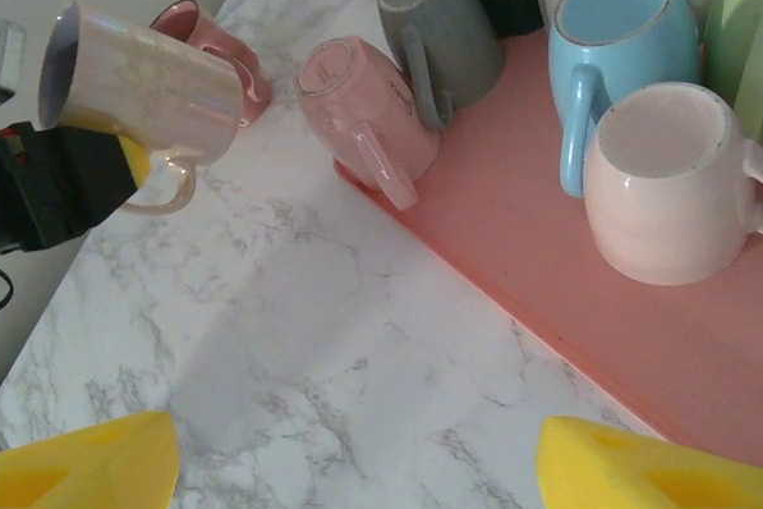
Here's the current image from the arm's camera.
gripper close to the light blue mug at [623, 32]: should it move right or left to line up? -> right
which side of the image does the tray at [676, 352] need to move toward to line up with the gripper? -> left
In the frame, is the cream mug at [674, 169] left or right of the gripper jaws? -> right
